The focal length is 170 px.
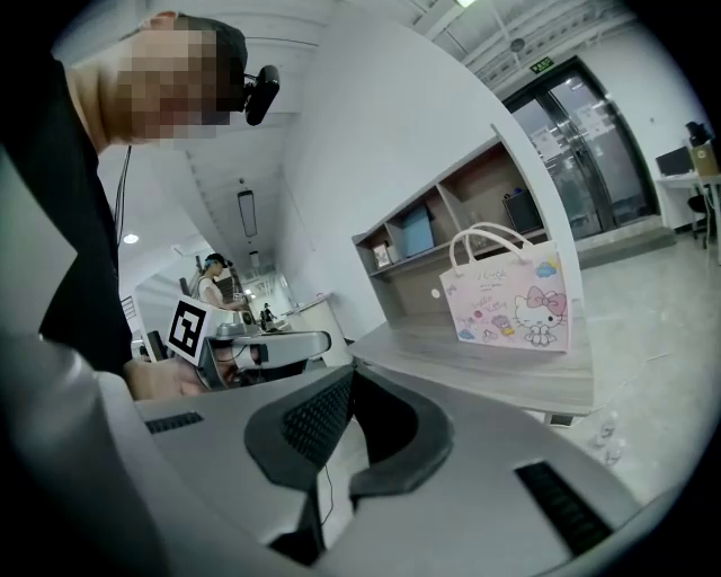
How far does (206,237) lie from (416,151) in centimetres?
321.4

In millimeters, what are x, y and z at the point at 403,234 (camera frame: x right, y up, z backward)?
(218, 244, -818)

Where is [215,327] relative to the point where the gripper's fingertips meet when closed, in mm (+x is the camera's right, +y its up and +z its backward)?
(-163, 2, -55)

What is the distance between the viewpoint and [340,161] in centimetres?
105.3

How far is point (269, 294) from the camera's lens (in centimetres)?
384.0

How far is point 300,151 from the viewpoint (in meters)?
1.435

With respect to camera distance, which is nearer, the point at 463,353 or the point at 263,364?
the point at 263,364

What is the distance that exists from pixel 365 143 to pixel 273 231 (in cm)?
330.4

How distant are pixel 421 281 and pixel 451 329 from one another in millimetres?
325

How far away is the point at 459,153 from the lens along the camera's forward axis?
0.510 meters

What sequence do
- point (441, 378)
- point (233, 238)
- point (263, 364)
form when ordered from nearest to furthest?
point (263, 364) < point (441, 378) < point (233, 238)

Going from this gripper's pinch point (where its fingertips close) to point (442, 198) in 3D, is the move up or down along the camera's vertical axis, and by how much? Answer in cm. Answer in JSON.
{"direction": "up", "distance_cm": 41.5}

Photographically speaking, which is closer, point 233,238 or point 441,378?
point 441,378

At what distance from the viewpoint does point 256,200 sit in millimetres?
2348

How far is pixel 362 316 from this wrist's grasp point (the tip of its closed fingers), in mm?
1479

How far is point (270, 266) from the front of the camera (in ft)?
12.793

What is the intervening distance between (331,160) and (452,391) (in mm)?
1515

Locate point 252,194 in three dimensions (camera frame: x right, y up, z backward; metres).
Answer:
(-1.352, 1.126, -1.794)

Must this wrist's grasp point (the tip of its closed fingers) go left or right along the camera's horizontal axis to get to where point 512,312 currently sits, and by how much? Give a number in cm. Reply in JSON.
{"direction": "right", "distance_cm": 40.9}

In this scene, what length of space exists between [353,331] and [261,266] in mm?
3206

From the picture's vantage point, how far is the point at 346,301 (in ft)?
5.632

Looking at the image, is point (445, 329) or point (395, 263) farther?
point (395, 263)

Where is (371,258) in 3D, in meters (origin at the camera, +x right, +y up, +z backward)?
(0.070, 0.162, -1.086)

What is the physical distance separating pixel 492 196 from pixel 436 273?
0.429 meters

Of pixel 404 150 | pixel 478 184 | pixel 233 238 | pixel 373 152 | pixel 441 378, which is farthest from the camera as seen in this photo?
pixel 233 238

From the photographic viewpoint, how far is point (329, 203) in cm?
135.4

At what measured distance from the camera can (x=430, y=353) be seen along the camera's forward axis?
58.1 centimetres
